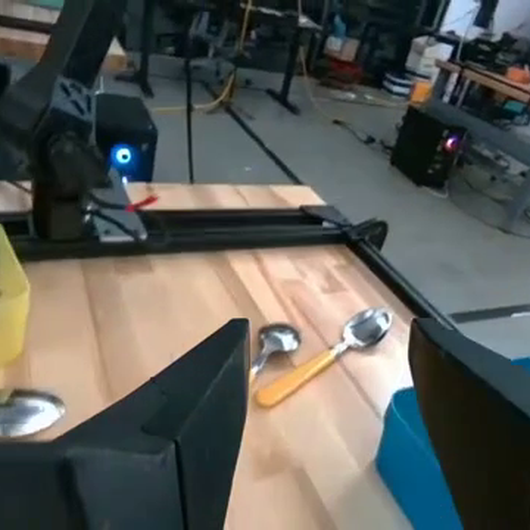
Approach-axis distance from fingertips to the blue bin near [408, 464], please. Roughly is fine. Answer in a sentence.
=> The gripper's remaining advance to be level with the blue bin near [408, 464] is 7 in.
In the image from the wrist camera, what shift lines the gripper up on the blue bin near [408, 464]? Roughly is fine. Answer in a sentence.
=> Lining the jaws up with the blue bin near [408, 464] requires a translation of 3 in right and 8 in down.
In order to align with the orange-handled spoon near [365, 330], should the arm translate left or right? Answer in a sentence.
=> Horizontally, the orange-handled spoon near [365, 330] is offset from the gripper to the right.
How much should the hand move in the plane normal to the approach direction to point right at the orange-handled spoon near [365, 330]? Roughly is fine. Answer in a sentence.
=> To line the gripper up with the orange-handled spoon near [365, 330] in its own frame, it should move 2 in right and 7 in down.
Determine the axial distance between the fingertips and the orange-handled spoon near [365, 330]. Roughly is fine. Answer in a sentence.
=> Along where the gripper points, the separation between its tips and the orange-handled spoon near [365, 330] is 14 in.
